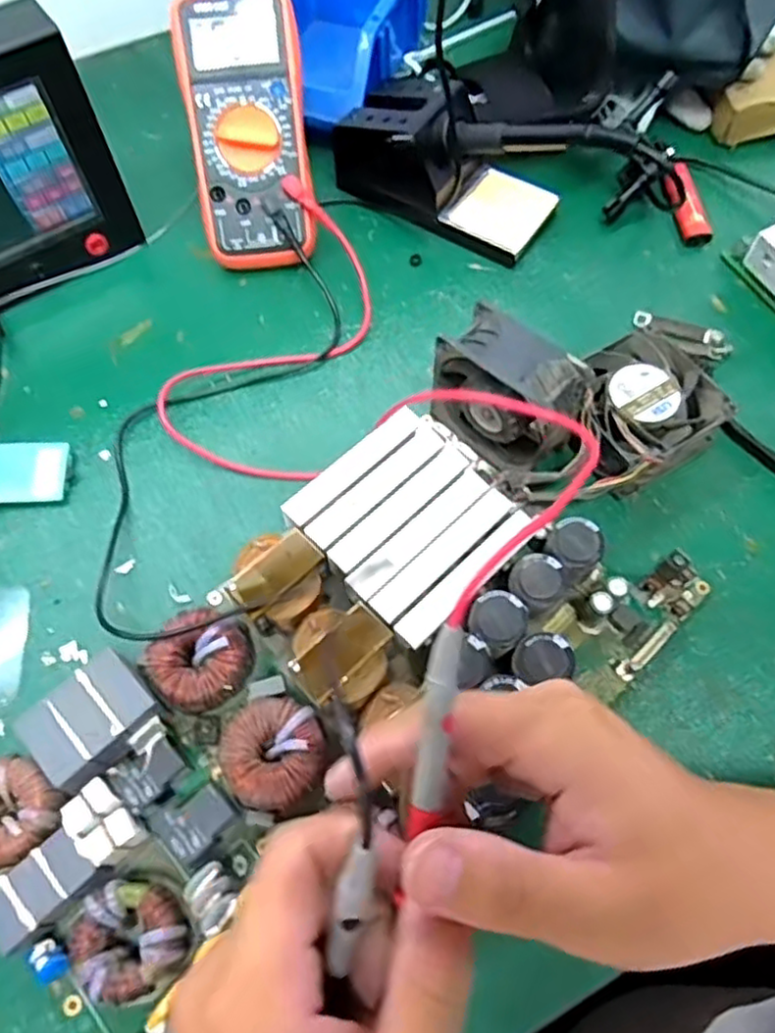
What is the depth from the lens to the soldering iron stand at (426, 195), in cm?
50.5
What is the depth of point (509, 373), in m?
0.384
